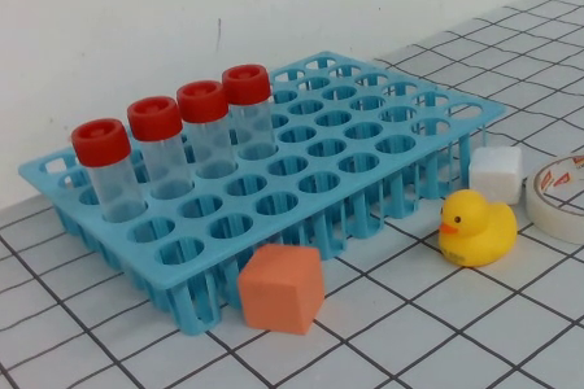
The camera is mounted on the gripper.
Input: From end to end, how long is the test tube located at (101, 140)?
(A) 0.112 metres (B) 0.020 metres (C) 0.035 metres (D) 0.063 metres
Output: D
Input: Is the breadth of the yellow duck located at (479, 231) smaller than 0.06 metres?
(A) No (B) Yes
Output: B
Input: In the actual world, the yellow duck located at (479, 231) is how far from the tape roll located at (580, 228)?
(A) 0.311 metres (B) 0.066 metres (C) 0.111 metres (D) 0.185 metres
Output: B
